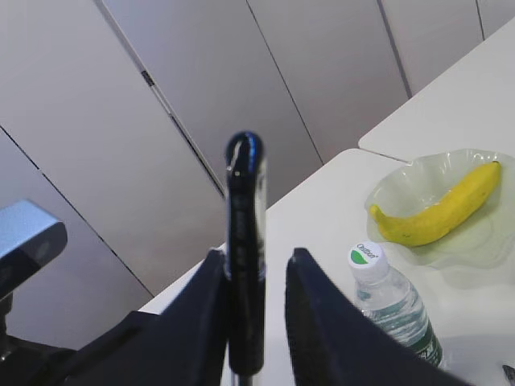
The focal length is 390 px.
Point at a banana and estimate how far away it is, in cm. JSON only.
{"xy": [438, 212], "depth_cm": 54.3}
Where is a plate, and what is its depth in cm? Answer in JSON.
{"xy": [418, 165], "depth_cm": 62.0}
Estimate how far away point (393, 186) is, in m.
0.614
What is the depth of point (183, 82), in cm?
122.8
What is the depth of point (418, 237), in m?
0.529
